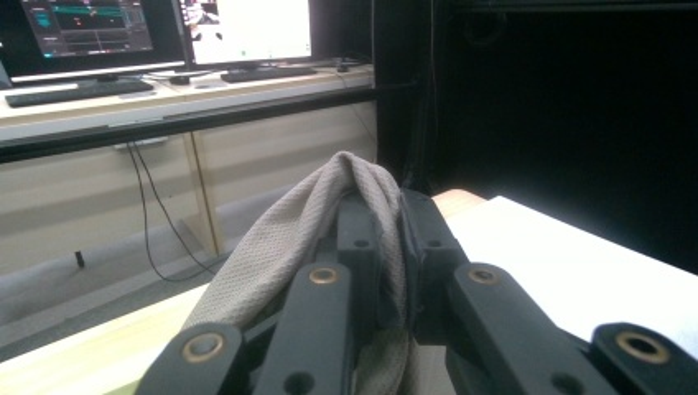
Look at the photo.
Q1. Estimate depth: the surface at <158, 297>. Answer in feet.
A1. 4.5 feet

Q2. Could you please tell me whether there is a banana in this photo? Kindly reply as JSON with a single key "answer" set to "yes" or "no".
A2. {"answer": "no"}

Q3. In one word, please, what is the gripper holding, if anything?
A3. Cloth

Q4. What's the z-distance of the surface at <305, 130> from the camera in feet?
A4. 5.6 feet

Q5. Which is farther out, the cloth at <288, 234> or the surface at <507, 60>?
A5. the surface at <507, 60>

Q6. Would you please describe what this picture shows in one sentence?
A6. A dark robotic gripper holds a greyish-beige textured cloth above a pale surface, with computer screens and keyboards on a desk in the background.

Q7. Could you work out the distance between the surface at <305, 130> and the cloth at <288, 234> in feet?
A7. 5.4 feet

